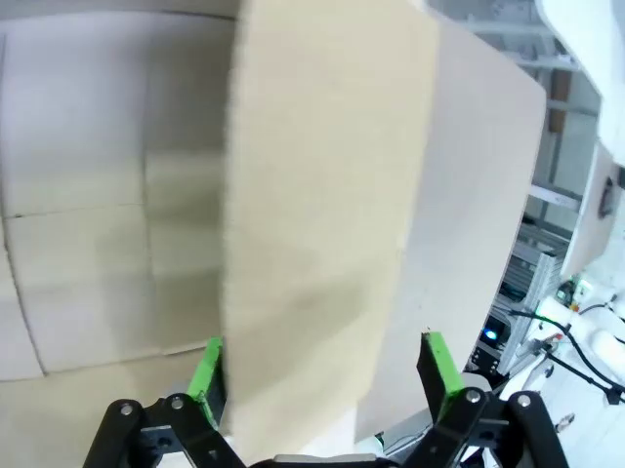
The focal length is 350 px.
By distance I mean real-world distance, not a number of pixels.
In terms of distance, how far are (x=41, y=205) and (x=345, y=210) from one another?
0.178m

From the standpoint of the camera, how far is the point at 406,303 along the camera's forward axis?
0.401 metres

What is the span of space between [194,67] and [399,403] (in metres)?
0.530

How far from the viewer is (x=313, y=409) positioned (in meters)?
0.171

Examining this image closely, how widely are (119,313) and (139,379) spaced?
0.051m

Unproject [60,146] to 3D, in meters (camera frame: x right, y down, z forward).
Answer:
(-0.146, -0.056, 0.162)

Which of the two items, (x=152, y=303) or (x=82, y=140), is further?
(x=152, y=303)

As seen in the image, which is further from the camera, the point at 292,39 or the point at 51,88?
the point at 51,88

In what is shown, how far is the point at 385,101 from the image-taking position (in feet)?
0.437

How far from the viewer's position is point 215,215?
233 millimetres

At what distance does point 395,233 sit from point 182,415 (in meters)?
0.128

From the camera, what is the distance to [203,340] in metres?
0.263

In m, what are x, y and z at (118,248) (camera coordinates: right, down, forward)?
(-0.125, 0.004, 0.204)

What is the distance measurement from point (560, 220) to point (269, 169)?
3.025 metres

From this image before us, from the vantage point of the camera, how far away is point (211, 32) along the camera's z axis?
0.183m

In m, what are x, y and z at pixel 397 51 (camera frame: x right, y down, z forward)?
(0.035, -0.080, 0.129)

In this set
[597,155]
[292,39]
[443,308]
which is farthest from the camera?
[597,155]

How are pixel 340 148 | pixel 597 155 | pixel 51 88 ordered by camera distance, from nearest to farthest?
pixel 340 148
pixel 51 88
pixel 597 155

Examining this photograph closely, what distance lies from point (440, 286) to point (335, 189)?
34.8 centimetres

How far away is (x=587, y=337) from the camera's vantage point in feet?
3.519

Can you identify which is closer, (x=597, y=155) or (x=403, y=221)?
(x=403, y=221)

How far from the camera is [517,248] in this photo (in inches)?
50.67

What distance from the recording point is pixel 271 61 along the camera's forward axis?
0.296 ft
